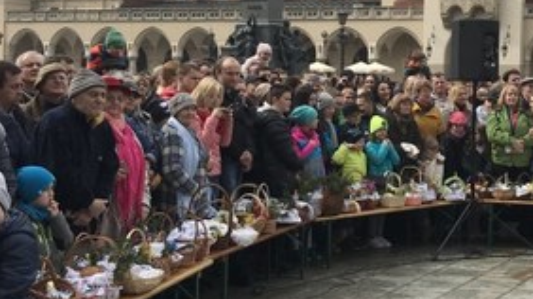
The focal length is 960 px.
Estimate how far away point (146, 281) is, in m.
5.906
